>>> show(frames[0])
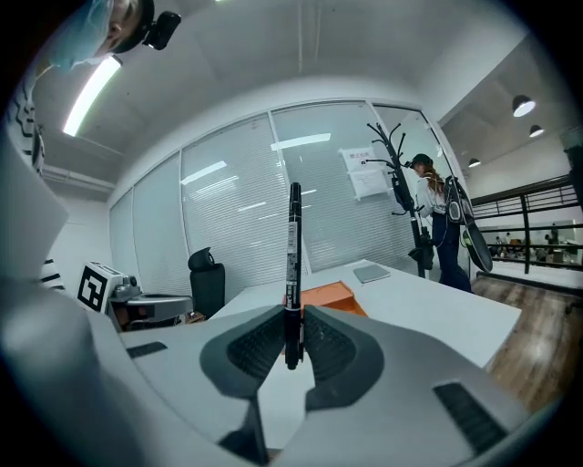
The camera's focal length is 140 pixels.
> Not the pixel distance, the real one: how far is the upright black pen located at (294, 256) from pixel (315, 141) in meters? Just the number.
1.383
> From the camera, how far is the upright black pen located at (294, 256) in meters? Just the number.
0.110
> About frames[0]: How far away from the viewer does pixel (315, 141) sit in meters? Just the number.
1.145
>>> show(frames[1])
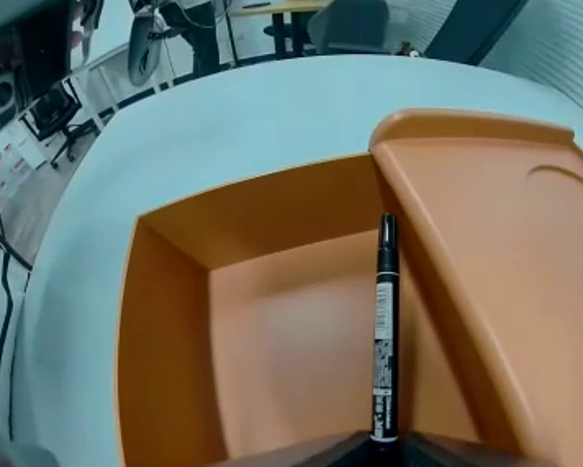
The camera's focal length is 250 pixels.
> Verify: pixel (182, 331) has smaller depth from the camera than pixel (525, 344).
no
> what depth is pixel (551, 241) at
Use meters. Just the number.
0.064
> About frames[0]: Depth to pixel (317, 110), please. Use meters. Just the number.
1.156
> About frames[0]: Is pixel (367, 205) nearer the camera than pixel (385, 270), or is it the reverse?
pixel (385, 270)
